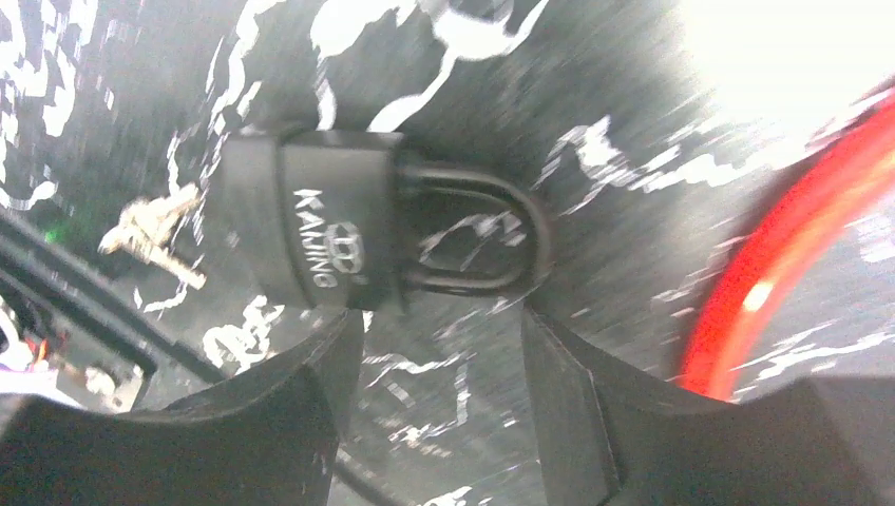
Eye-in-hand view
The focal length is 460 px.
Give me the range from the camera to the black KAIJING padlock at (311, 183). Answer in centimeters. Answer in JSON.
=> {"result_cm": 12.0}
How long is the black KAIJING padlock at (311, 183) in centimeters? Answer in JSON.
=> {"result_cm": 9.0}
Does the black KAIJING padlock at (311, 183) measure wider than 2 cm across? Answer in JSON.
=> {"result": true}
